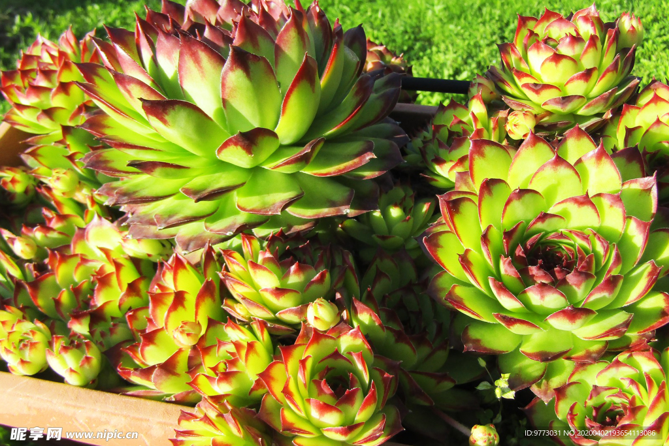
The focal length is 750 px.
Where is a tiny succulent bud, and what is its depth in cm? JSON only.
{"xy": [74, 359], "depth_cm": 23.9}
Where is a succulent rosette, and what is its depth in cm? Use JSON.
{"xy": [174, 329], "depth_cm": 23.0}
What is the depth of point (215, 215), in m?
0.235
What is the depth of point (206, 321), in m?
0.232
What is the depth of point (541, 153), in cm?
22.3
